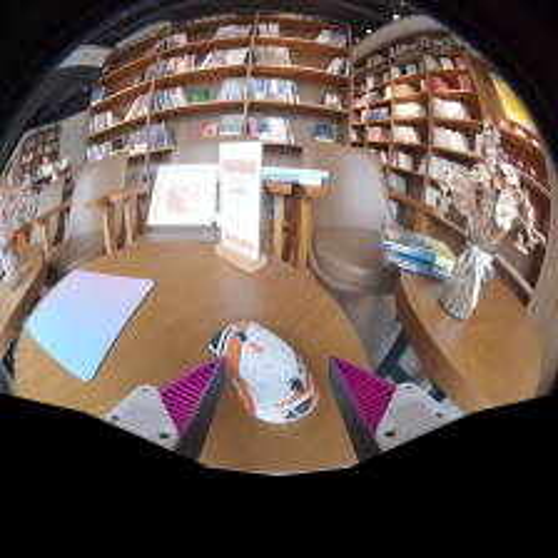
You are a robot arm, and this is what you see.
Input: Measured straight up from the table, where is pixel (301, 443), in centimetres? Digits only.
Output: 0.0
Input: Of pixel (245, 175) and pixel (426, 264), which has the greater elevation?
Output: pixel (245, 175)
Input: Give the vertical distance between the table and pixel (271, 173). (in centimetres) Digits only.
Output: 12.8
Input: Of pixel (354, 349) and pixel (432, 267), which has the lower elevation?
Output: pixel (354, 349)
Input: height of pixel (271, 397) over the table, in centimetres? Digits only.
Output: 3.1
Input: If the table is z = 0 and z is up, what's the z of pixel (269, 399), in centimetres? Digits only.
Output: 2.9
